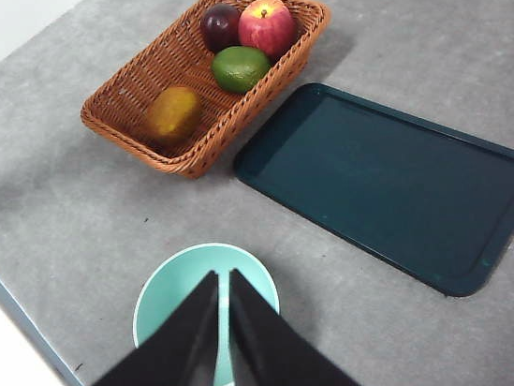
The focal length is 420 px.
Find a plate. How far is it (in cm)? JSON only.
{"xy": [384, 184], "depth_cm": 42.0}
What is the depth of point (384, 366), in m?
0.332
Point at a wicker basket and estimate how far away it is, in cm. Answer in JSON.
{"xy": [197, 150], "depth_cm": 42.9}
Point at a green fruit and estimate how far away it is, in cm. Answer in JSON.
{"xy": [239, 67], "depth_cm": 49.4}
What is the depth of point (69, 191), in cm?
52.8
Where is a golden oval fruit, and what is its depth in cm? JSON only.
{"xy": [171, 111], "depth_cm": 48.4}
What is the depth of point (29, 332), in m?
0.432
